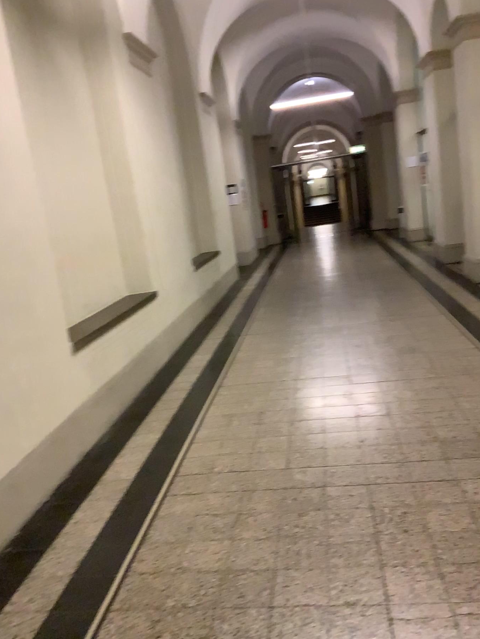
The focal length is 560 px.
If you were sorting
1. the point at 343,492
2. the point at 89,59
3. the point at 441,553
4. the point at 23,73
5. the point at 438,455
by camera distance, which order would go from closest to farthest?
the point at 441,553 < the point at 343,492 < the point at 438,455 < the point at 23,73 < the point at 89,59

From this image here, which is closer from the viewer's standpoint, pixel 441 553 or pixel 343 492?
pixel 441 553

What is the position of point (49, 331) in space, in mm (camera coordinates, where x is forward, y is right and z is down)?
(3152, -1069, 69)

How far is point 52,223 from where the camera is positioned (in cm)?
368

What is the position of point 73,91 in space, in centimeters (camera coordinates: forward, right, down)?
(437, -131, -179)

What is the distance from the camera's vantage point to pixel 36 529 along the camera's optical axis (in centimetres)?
270

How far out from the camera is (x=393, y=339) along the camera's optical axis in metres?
4.97

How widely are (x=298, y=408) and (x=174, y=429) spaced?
84cm

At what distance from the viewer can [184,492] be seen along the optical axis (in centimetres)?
287

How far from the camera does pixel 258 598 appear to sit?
6.74 feet

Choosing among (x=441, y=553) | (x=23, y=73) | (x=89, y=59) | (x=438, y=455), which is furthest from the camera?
(x=89, y=59)

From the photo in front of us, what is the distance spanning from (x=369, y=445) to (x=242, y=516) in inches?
35.2

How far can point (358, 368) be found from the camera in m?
4.36

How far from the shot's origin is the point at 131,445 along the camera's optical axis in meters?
3.55

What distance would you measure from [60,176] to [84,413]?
1724 mm

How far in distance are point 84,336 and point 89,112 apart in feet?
6.98

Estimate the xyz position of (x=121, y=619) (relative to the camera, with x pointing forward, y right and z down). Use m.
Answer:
(2.04, -0.43, 1.09)

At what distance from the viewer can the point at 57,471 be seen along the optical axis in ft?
10.2

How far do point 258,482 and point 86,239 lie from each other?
2453 mm

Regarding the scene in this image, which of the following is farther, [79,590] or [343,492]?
[343,492]

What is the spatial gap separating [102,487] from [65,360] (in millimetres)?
777

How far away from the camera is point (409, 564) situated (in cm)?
211

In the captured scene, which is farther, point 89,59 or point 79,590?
point 89,59
